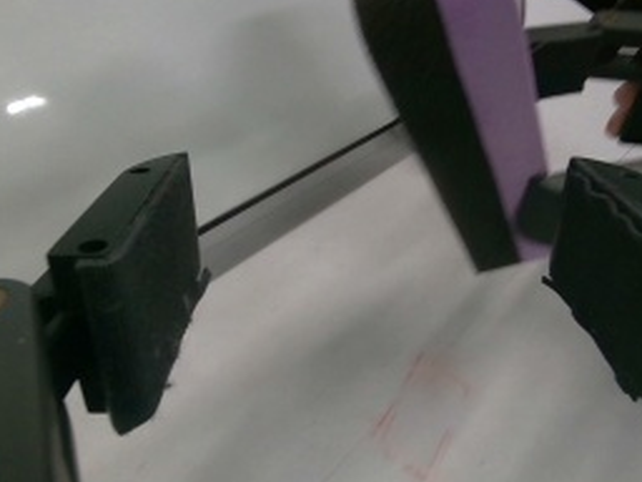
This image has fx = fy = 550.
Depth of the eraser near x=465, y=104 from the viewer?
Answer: Roughly 0.116 meters.
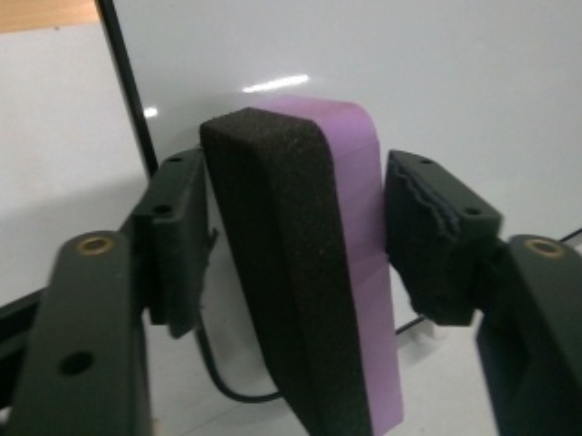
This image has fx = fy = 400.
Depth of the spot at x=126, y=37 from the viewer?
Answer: Roughly 0.100 meters.
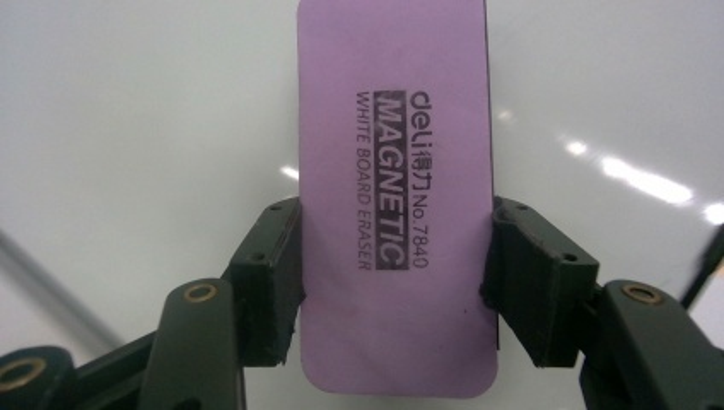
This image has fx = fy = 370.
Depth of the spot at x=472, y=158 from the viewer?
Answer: Roughly 0.095 meters.
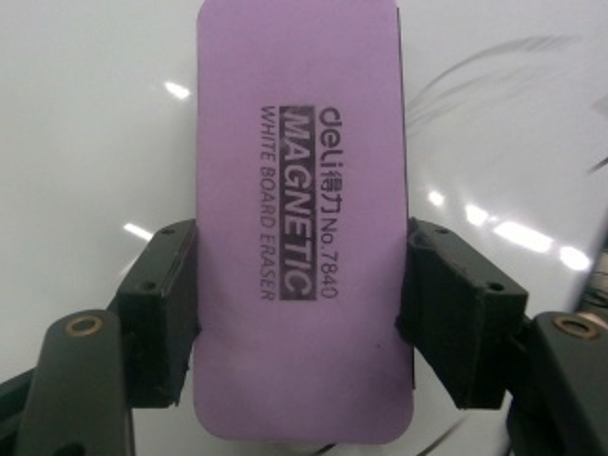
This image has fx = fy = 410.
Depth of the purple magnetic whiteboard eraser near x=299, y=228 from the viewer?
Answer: Roughly 0.103 meters.
